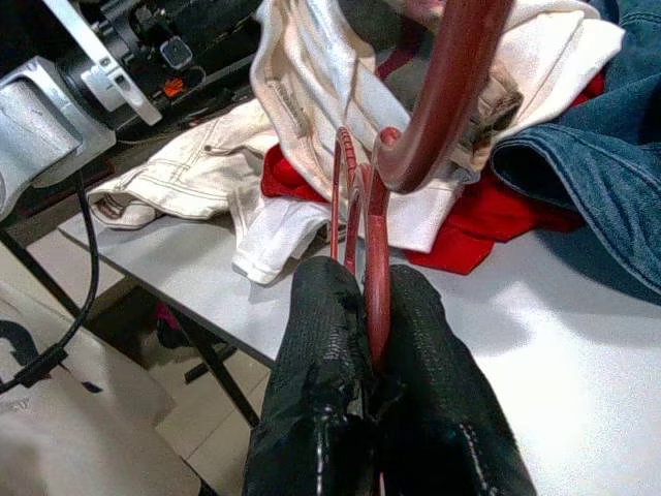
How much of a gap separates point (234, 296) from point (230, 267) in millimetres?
42

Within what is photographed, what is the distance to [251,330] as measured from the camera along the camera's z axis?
299 mm

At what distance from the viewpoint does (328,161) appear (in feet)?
1.000

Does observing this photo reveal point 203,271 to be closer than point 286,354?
No

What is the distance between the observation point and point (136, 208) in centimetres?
49.0

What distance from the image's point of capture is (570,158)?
0.238m

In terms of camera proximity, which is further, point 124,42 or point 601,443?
point 124,42

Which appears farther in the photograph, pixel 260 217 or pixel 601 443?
pixel 260 217

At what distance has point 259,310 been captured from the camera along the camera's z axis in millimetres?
313

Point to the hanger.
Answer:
(453, 94)

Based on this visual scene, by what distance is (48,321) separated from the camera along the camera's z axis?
0.484 meters

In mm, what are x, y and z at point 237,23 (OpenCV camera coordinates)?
(-60, -137, 257)

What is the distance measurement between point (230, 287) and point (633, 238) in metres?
0.278

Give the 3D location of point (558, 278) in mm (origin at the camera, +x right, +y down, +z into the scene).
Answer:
(139, 22, 254)

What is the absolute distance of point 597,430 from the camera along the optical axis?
0.181 metres

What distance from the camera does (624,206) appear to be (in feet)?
0.708

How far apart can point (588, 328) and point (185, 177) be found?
0.438 metres

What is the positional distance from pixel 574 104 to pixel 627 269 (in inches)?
5.88
